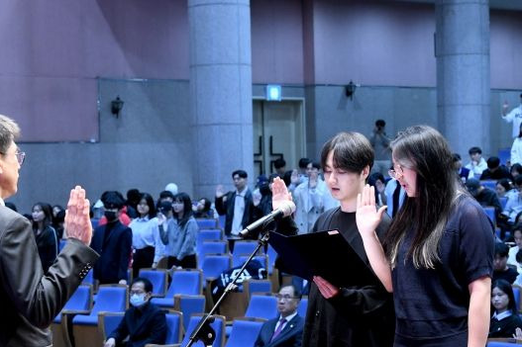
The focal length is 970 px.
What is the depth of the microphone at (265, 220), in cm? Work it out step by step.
Edges: (241, 237), (294, 203)
Real span across the line of sight ≈ 26.6 cm
Apparent span = sqrt((294 - 241)^2 + (237 - 203)^2) = 63 px
Distance from the camera = focal length * real span / apparent span = 970 * 26.6 / 63 = 409.6 cm
